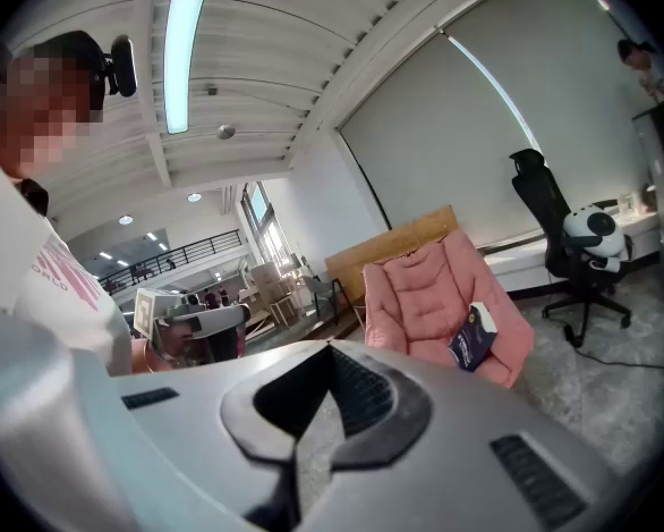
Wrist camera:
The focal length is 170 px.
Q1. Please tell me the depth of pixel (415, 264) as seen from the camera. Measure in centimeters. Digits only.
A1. 89

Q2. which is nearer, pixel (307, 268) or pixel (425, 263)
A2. pixel (425, 263)

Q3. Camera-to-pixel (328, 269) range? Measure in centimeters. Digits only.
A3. 259

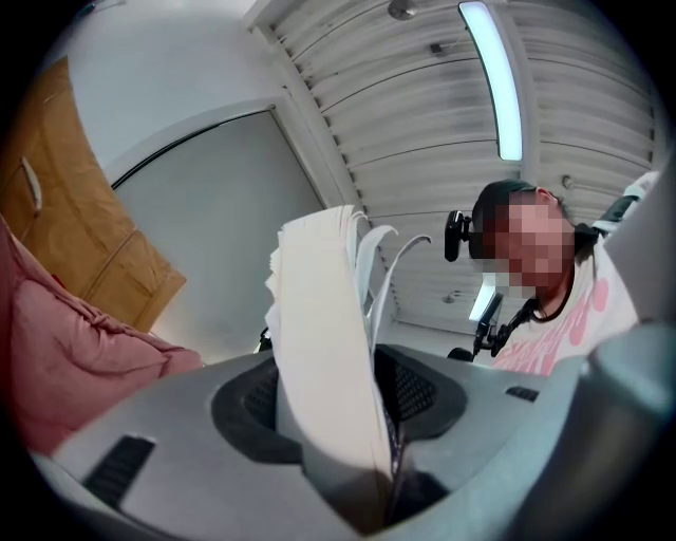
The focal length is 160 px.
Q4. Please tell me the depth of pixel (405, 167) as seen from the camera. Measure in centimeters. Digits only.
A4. 140

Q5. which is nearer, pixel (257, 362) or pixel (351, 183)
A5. pixel (257, 362)

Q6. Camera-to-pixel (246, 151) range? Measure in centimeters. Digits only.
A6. 105

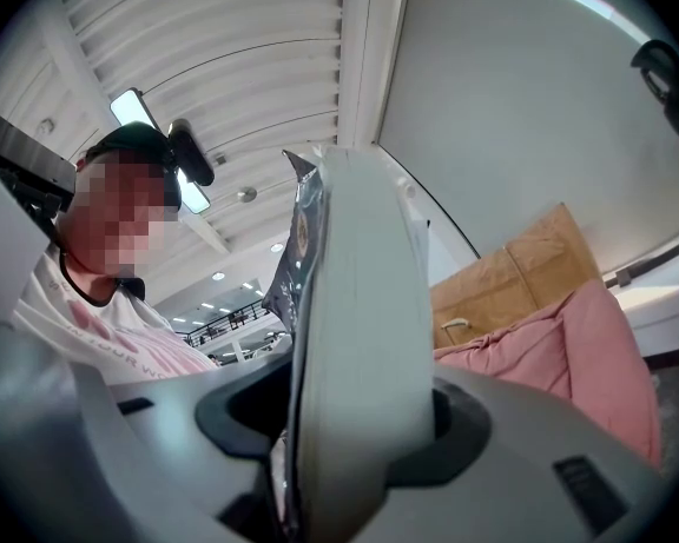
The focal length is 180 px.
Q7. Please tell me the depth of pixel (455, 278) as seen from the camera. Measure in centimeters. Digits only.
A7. 118

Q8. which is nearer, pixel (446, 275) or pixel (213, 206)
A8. pixel (446, 275)

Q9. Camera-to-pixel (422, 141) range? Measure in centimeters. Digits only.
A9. 113

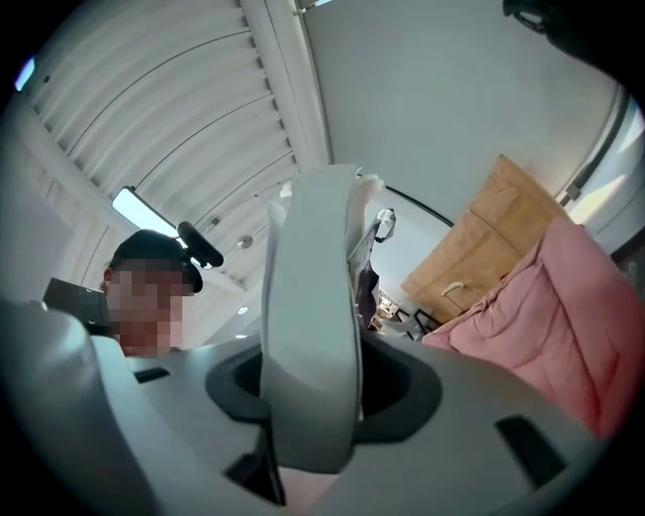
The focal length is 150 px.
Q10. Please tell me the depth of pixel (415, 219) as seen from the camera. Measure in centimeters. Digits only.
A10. 119

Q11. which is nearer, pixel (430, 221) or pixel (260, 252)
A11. pixel (430, 221)

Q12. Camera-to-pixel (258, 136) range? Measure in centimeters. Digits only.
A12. 125

